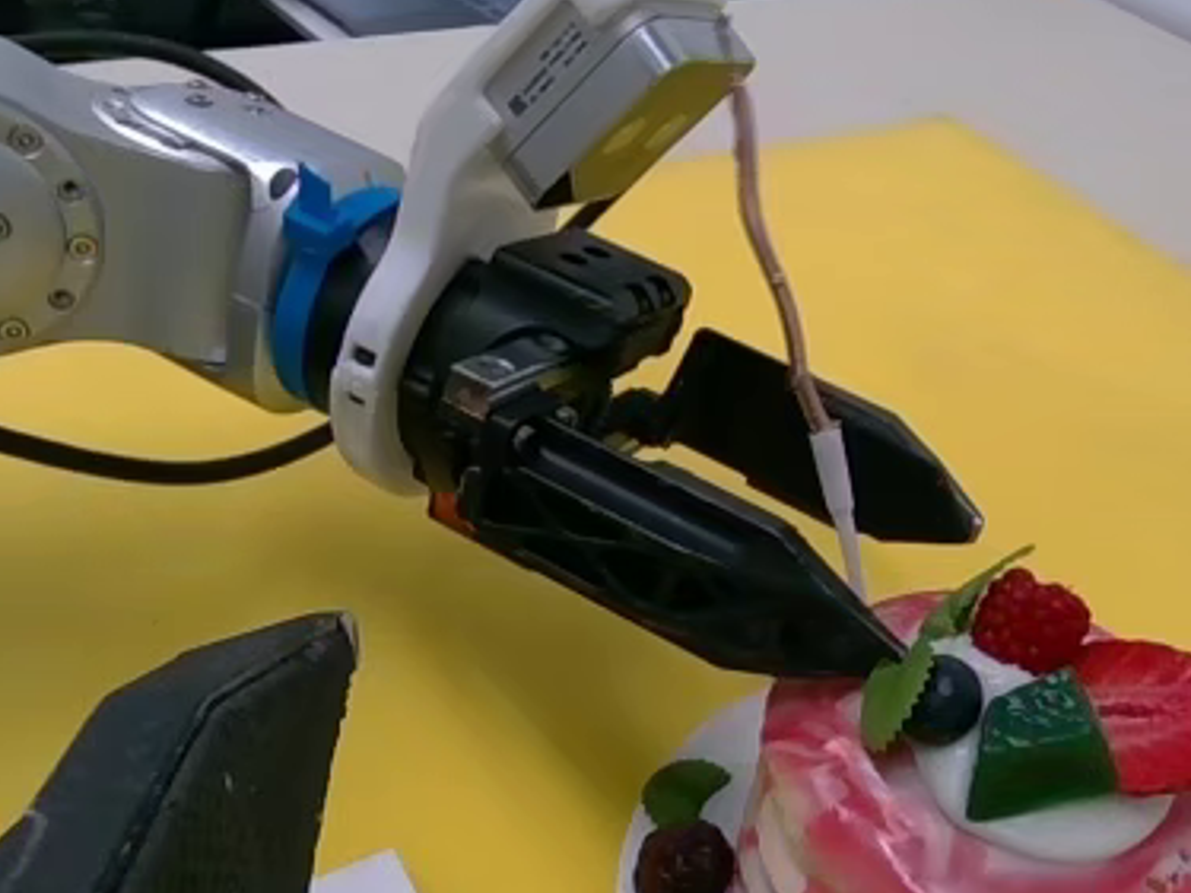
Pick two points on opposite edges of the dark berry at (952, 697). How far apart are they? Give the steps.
Physical size: about 1.4 cm
Opposite edges: (932, 744), (967, 666)
Size in the image = sqrt((967 - 932)^2 + (744 - 666)^2) = 85 px
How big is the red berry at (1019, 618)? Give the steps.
Physical size: about 1.8 cm
Opposite edges: (983, 603), (1082, 645)
Size in the image = sqrt((1082 - 983)^2 + (645 - 603)^2) = 108 px
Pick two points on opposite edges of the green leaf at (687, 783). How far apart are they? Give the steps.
Physical size: about 1.7 cm
Opposite edges: (651, 820), (708, 764)
Size in the image = sqrt((708 - 651)^2 + (820 - 764)^2) = 80 px
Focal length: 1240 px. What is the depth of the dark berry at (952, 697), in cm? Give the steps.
Depth = focal length * physical size / size in the image = 1240 * 1.4 / 85 = 20.4 cm
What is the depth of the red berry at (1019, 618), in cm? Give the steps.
Depth = focal length * physical size / size in the image = 1240 * 1.8 / 108 = 20.7 cm
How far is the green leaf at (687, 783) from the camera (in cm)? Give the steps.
Depth = focal length * physical size / size in the image = 1240 * 1.7 / 80 = 26.4 cm
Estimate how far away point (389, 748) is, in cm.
28.5
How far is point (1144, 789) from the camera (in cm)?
19.2
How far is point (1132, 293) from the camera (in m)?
0.49
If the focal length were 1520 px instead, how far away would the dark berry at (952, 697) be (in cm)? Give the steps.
Depth = focal length * physical size / size in the image = 1520 * 1.4 / 85 = 25.0 cm
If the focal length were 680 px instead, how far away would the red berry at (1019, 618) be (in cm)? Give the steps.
Depth = focal length * physical size / size in the image = 680 * 1.8 / 108 = 11.3 cm
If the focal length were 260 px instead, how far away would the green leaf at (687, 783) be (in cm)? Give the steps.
Depth = focal length * physical size / size in the image = 260 * 1.7 / 80 = 5.5 cm
